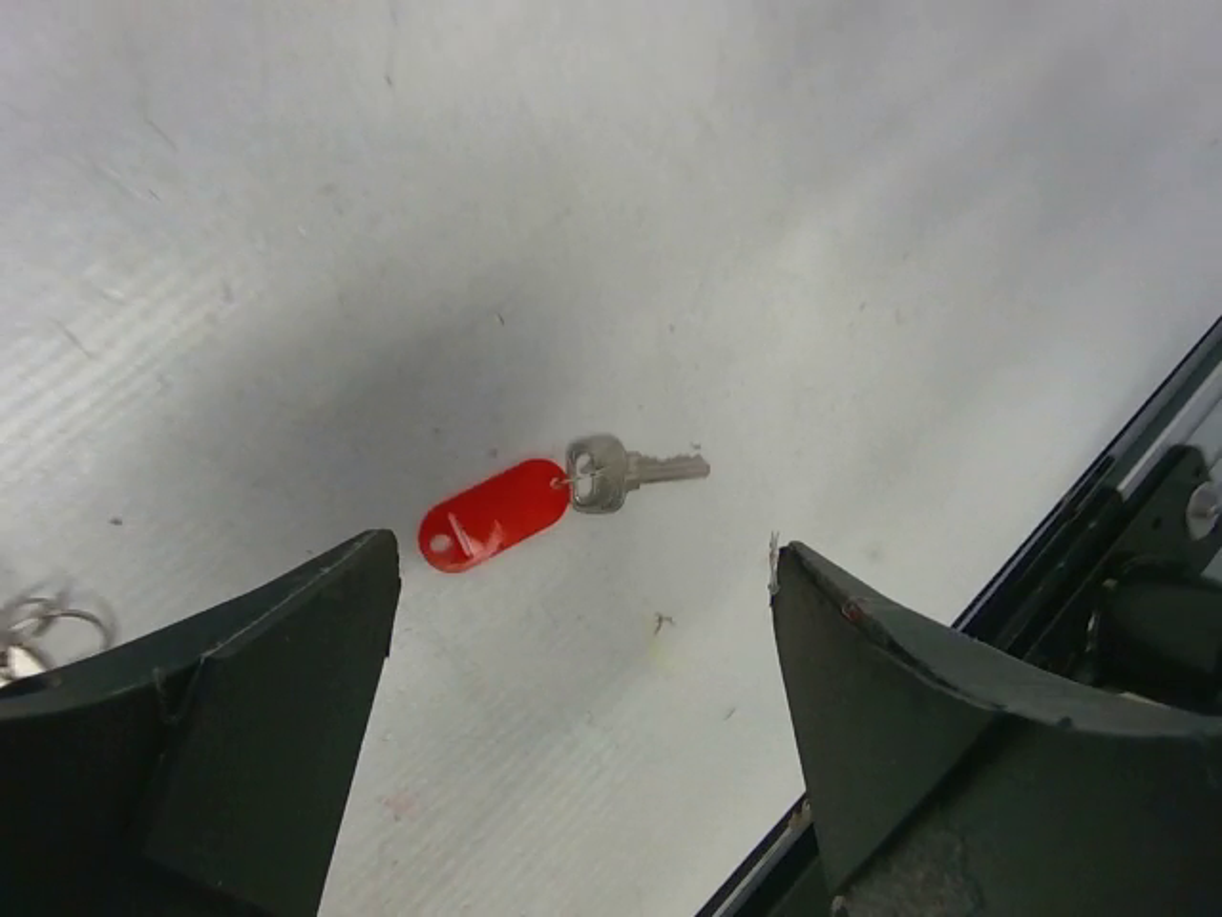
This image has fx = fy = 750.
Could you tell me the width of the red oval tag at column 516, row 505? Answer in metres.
0.021 metres
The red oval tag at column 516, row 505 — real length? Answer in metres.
0.048 metres
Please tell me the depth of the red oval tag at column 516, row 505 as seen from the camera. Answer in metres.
0.231 metres
